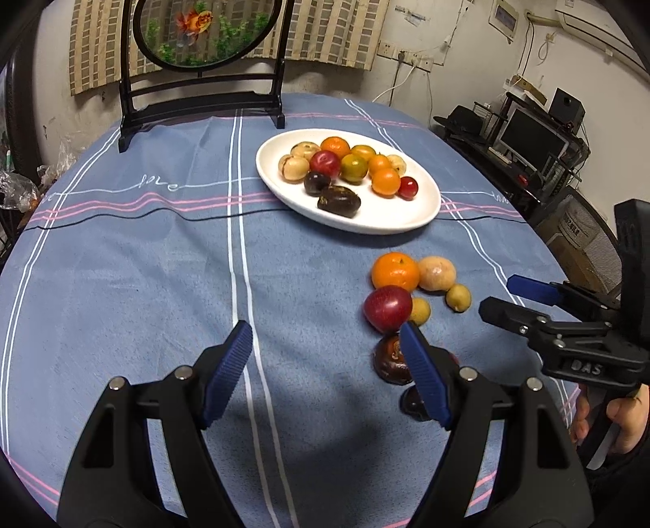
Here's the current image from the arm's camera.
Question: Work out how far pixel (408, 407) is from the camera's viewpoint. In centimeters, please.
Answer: roughly 14.8 cm

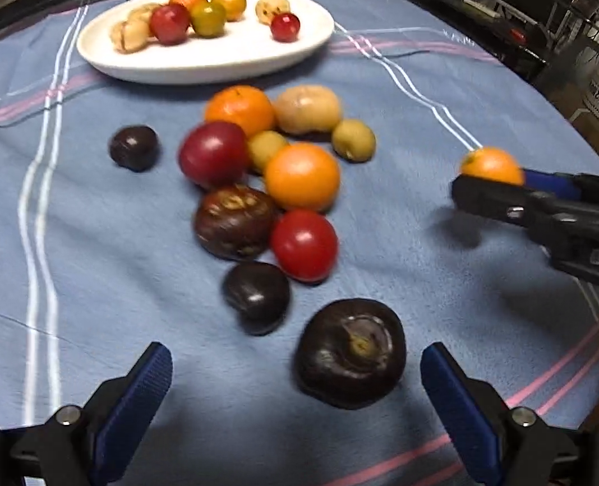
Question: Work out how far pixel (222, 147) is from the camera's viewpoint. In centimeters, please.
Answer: roughly 16.7 cm

